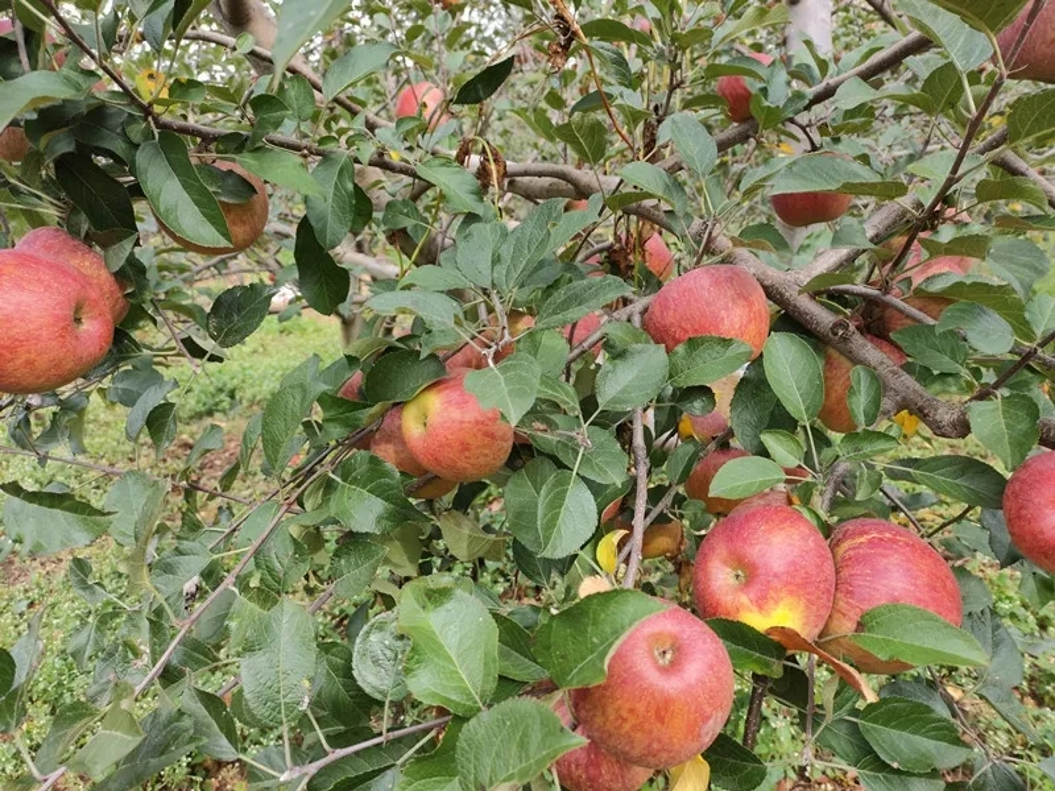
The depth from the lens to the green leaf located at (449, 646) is 42.4 centimeters.
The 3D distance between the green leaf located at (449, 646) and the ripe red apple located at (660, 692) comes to 10.6 centimeters.
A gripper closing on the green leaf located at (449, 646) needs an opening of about 4.7 centimeters.
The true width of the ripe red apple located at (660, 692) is 7.9 centimeters.
